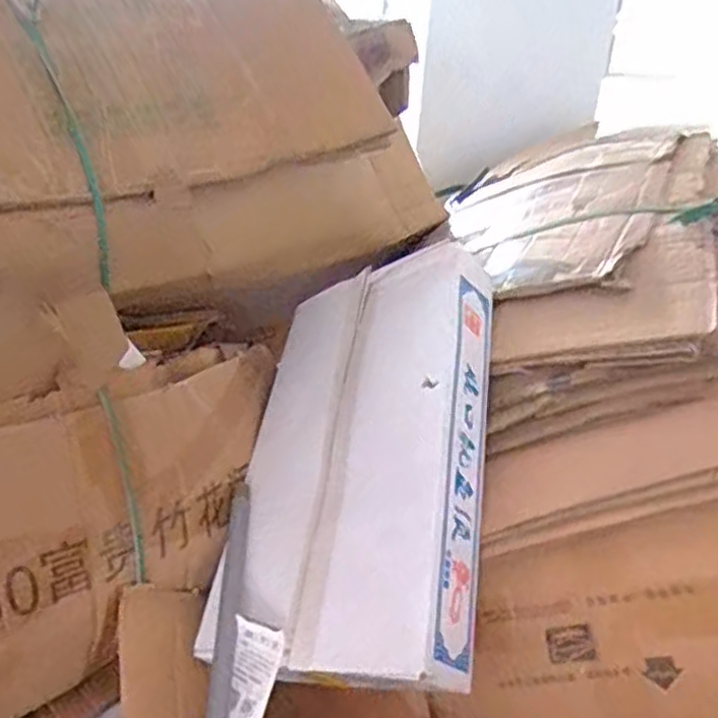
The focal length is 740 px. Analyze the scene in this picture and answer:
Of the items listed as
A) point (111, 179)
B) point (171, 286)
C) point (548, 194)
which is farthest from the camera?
point (548, 194)

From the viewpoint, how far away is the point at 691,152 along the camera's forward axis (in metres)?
1.089

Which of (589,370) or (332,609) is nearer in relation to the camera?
(332,609)

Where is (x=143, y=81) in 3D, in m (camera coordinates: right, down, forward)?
(-0.238, -0.307, 0.822)

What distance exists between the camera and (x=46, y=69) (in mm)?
756

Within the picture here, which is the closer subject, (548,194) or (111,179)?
(111,179)

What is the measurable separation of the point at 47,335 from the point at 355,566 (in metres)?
0.354

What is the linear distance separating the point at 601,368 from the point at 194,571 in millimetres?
475

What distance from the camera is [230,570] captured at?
76.9 cm

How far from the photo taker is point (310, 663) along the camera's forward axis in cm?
65.2

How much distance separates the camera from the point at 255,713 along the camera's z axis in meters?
0.671

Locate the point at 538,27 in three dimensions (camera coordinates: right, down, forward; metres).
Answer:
(0.427, -0.788, 1.768)

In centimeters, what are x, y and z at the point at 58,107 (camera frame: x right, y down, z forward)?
(-31.0, -26.0, 76.7)

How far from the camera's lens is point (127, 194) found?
763 millimetres

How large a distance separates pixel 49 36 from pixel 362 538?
0.593 metres

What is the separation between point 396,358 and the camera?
79.5 centimetres

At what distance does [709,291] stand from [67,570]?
27.27 inches

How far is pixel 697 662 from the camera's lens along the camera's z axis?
636mm

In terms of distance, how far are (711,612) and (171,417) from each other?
0.529 meters

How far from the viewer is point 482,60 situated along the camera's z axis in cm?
178.4

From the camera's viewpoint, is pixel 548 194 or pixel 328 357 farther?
pixel 548 194

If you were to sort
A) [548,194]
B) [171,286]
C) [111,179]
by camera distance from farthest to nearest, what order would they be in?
[548,194] > [171,286] > [111,179]

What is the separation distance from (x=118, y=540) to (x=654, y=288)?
0.610 meters
